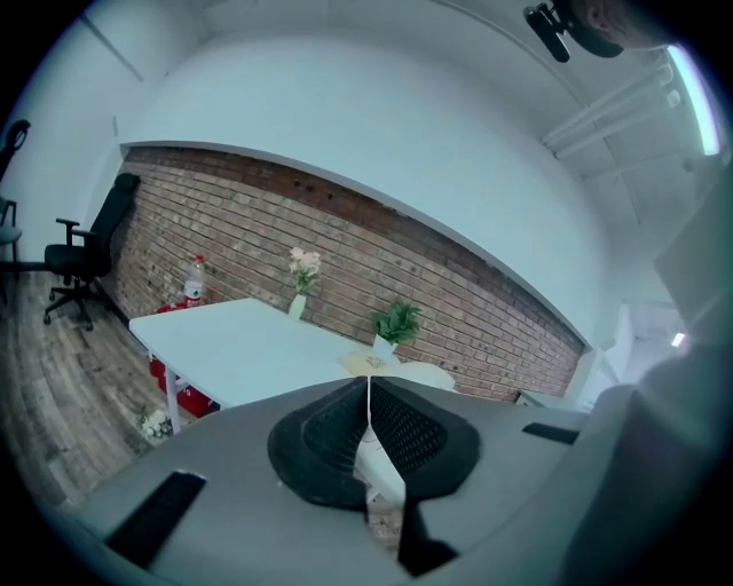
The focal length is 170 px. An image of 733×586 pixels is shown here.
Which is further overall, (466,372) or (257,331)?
(466,372)

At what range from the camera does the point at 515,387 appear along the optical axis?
1.02 metres

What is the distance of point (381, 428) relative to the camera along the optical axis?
0.09 m

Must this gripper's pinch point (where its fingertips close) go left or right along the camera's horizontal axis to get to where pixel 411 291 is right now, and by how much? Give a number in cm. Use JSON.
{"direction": "right", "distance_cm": 22.2}

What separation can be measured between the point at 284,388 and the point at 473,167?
123.4cm

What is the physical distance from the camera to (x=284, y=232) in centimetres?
79.1

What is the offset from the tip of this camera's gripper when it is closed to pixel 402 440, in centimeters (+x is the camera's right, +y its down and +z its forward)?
(1.0, 2.2, -3.9)

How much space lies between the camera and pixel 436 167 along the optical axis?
70.8cm

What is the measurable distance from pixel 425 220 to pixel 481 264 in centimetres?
46.5

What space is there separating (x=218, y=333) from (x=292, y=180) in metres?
0.81

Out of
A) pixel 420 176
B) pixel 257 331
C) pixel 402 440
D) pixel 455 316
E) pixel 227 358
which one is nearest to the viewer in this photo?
pixel 402 440

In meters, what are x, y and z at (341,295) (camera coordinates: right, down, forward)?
(-0.124, 0.019, 0.838)

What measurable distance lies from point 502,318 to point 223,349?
54.19 inches

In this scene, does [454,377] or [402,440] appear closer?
[402,440]

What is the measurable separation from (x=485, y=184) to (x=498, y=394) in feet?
4.65

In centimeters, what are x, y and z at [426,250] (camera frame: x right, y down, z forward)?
(31.4, -22.2, 87.2)

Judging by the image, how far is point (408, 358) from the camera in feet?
2.93

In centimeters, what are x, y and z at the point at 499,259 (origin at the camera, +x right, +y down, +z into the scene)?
(70.1, -17.4, 77.5)

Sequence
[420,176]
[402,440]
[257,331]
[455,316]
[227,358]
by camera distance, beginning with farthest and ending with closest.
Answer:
[455,316] → [420,176] → [257,331] → [227,358] → [402,440]

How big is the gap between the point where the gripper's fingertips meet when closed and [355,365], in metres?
0.45

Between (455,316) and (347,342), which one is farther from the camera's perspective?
(455,316)

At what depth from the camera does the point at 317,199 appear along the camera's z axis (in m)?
0.80

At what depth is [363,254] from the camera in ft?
2.75

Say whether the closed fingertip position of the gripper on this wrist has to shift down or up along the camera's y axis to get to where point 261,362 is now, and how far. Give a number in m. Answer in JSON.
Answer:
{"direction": "down", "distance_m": 0.122}

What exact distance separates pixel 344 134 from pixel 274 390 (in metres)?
1.02

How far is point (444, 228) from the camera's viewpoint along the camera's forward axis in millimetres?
758

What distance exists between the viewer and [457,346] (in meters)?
0.92
